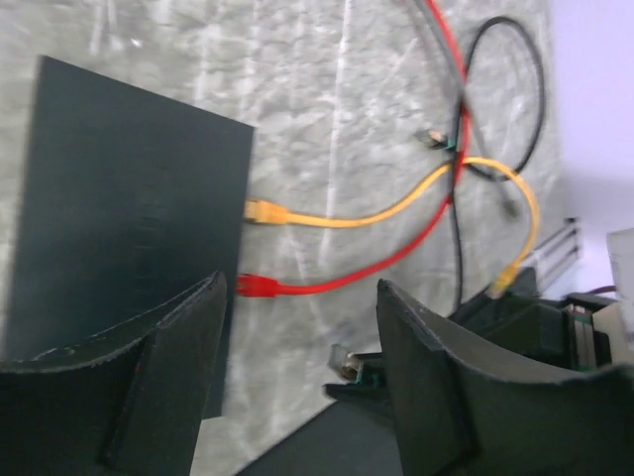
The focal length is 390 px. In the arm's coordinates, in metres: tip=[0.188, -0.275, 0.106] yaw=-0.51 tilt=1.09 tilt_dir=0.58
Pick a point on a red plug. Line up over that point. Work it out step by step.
Red plug: pixel (252, 285)
Where the gripper would land: (195, 273)
Error right in the image ~ 0.027 m
Error up in the image ~ -0.007 m
Image right, in the arm's axes = (cos(yaw), sin(yaw)) = (cos(-0.51), sin(-0.51)) = (0.873, -0.488)
Image up, in the arm's axes = (-sin(yaw), cos(yaw)) = (0.488, 0.873)
Move = error right * image right + error up * image up = 0.027 * (0.873, -0.488) + (-0.007) * (0.488, 0.873) = (0.020, -0.019) m
Target = tip + move = (0.188, -0.275) + (0.020, -0.019) = (0.208, -0.294) m
Distance to move = sqrt(0.020**2 + (-0.019)**2) = 0.028 m
Lined up before the move (within 0.02 m)? 0.028 >= 0.02, so no
